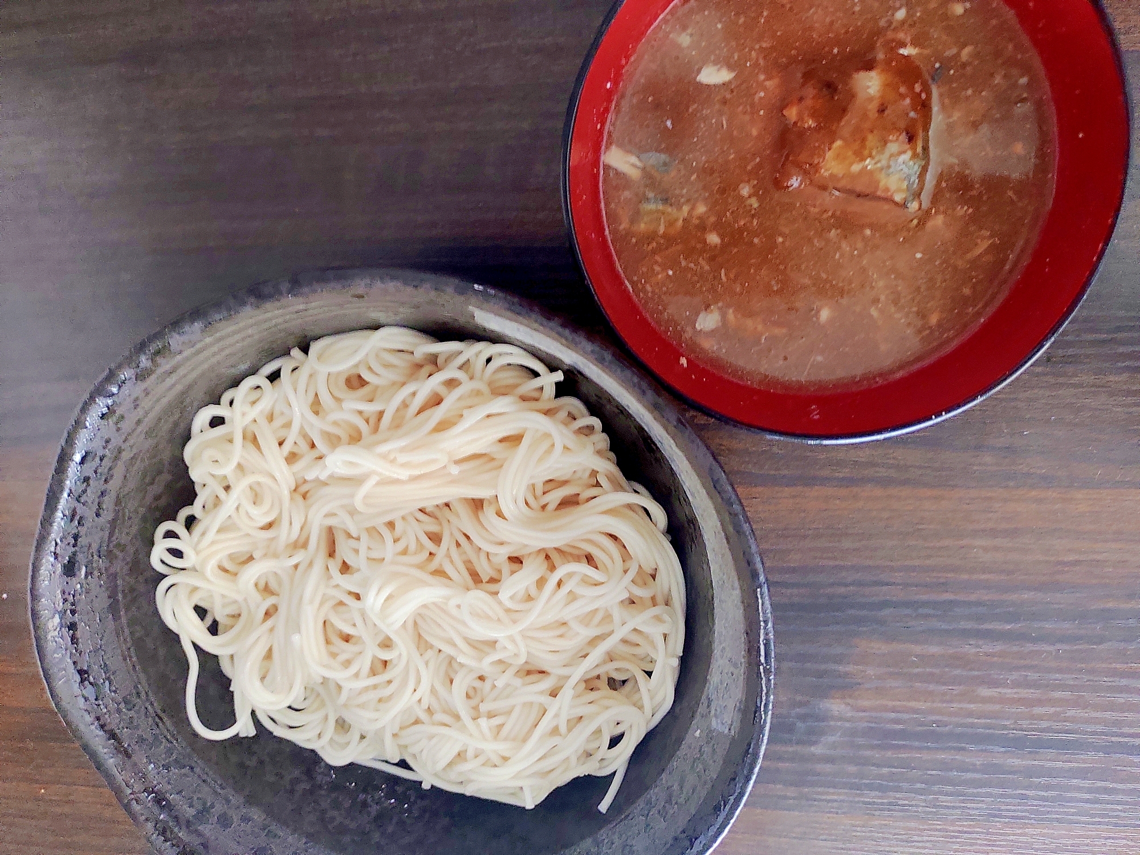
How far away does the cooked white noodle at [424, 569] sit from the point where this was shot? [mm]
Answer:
Roughly 242 mm from the viewpoint.
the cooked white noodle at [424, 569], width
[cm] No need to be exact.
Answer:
Close to 14 cm.
